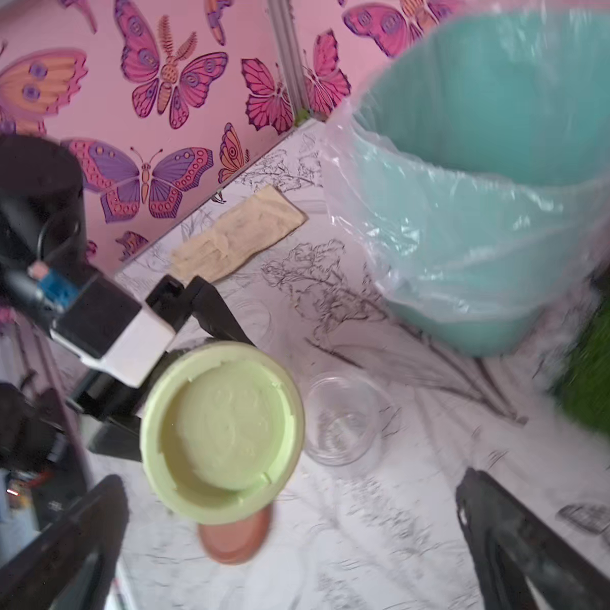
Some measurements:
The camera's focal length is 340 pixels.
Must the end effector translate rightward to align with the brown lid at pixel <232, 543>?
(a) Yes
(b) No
b
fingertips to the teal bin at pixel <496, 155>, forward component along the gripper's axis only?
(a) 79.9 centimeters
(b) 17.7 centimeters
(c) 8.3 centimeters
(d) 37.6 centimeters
d
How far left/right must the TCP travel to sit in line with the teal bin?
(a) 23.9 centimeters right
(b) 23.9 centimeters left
a
